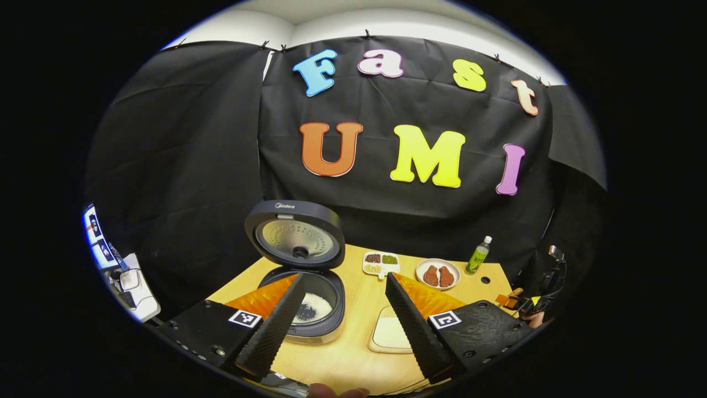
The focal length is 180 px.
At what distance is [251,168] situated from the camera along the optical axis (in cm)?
83.3

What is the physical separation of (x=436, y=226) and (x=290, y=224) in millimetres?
709

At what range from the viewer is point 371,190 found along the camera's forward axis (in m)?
0.82

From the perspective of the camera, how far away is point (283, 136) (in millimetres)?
828

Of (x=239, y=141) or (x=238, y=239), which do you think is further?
(x=238, y=239)

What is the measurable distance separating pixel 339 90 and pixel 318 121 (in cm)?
21.4

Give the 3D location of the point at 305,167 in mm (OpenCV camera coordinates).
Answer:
(-241, -202, 865)

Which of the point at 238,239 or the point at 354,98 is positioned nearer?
the point at 354,98

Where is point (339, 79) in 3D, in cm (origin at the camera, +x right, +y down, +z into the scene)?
(-6.4, -69.5, 67.7)

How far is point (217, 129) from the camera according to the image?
59.6 cm

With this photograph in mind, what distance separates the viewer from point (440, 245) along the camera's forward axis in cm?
80.7

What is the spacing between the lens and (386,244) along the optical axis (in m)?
0.88

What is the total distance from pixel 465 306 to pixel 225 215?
0.99 meters

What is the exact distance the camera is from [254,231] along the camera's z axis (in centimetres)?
33.2

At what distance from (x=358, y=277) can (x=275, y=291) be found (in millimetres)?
549

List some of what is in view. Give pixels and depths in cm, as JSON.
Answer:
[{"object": "rice cooker", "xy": [309, 318], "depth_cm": 34.8}]

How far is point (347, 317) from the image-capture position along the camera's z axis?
411 millimetres

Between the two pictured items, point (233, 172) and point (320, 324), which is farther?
point (233, 172)
